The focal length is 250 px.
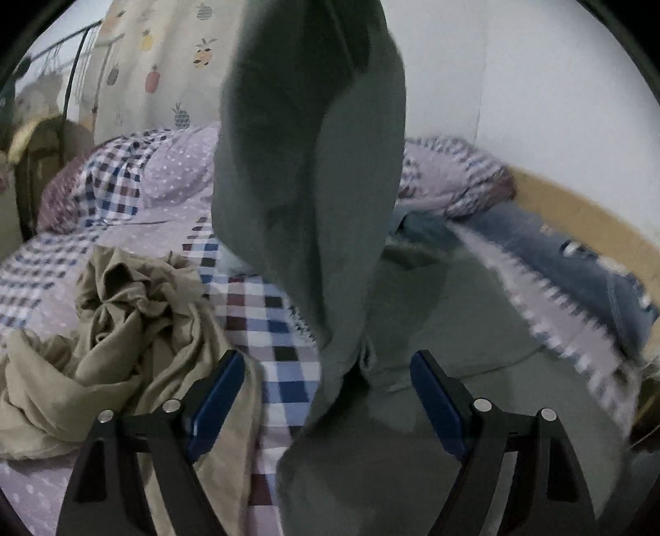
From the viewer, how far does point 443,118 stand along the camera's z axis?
1106mm

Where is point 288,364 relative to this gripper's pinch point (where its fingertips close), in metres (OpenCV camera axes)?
(-0.035, 0.042, 0.107)

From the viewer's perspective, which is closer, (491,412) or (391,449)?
(491,412)

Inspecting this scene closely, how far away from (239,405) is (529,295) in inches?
27.31

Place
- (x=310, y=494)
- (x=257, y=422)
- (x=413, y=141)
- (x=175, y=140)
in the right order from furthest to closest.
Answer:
(x=413, y=141)
(x=175, y=140)
(x=257, y=422)
(x=310, y=494)

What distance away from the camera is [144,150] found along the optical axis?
0.529 metres

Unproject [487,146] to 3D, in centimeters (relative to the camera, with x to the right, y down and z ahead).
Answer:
(100.4, -85.9, 115.3)

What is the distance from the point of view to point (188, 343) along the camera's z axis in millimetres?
209

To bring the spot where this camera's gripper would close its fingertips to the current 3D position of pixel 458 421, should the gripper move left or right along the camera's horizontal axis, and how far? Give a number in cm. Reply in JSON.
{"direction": "right", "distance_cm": 4.2}

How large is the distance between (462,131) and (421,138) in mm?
439

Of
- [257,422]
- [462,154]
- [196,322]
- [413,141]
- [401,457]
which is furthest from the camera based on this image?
[413,141]

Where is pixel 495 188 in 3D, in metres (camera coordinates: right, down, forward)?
(0.768, -0.439, 0.893)

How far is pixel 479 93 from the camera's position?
104.3 centimetres

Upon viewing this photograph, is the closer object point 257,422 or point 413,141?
point 257,422

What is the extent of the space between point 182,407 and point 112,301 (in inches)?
6.79

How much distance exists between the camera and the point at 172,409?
6.5 centimetres

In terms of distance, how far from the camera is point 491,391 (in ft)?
0.678

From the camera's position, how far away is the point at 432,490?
119 millimetres

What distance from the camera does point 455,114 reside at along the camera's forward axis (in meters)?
1.102

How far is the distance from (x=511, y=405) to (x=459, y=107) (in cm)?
160.5

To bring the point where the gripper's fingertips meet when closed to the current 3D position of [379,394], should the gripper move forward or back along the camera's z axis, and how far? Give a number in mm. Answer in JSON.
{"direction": "forward", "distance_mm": 57}

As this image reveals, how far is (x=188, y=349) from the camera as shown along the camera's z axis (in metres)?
0.197

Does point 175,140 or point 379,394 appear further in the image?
point 175,140

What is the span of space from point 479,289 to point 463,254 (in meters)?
0.060

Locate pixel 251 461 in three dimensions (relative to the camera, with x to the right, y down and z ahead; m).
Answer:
(-0.050, 0.117, 0.135)

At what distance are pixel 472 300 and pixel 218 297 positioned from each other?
1.102 ft

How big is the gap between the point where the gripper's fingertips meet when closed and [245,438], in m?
0.093
